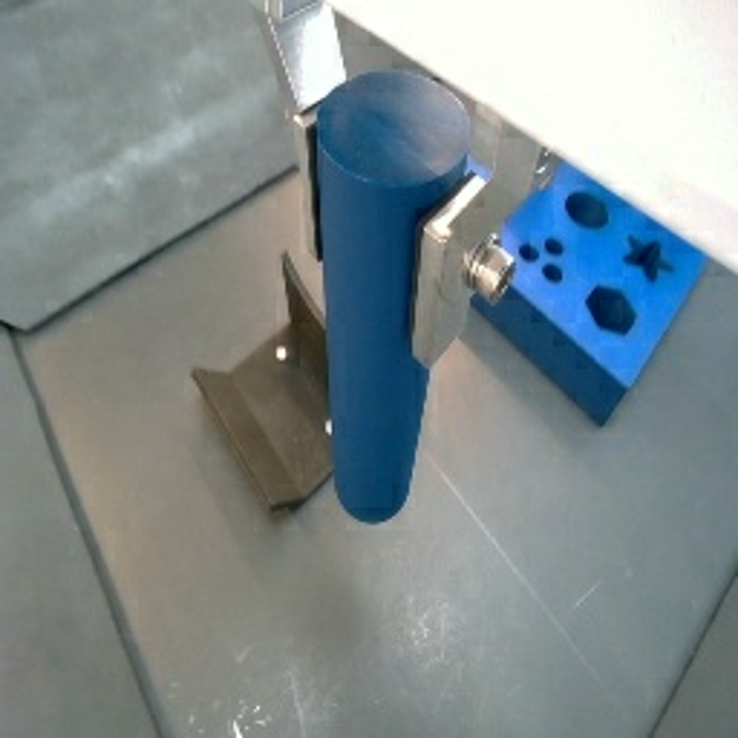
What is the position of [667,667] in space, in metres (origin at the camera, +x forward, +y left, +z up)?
(0.319, -0.220, -0.161)

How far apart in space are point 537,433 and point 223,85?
43.5 centimetres

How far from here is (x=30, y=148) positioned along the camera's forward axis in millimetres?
438

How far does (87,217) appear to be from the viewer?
457mm

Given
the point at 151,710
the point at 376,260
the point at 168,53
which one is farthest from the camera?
the point at 168,53

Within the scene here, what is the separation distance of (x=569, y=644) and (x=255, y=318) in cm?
34.3

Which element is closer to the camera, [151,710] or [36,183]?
[151,710]

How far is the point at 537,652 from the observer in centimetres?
32.3

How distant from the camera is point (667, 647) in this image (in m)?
0.325

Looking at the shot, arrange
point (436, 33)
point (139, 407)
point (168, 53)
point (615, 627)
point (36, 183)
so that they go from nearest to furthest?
point (436, 33)
point (615, 627)
point (139, 407)
point (36, 183)
point (168, 53)

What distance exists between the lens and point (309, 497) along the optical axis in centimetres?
37.2

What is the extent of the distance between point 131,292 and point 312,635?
1.052 feet

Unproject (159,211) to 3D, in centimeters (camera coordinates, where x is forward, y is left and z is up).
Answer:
(48.4, 21.7, 12.8)

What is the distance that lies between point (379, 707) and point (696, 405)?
1.145 feet

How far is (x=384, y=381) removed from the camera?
15.0 cm

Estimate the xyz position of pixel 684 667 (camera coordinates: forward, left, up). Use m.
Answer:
(0.320, -0.232, -0.161)

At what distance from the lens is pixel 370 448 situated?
6.84 inches

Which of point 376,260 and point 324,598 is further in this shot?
point 324,598

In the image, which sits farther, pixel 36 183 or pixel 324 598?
pixel 36 183

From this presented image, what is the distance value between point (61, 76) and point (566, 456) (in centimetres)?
55.6

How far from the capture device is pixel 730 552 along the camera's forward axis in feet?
1.162

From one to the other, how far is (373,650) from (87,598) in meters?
0.206

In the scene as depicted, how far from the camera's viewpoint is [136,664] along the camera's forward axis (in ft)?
1.045
